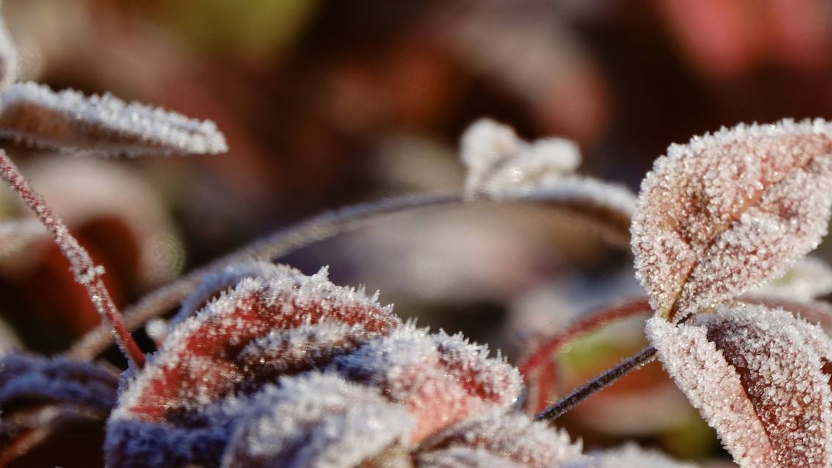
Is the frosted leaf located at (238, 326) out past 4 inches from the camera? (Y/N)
Y
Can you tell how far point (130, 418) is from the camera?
7.1 inches from the camera.
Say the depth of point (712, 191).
Estimated at 8.1 inches.
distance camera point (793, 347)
Roughly 7.5 inches from the viewpoint.
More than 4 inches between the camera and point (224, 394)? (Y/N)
Y
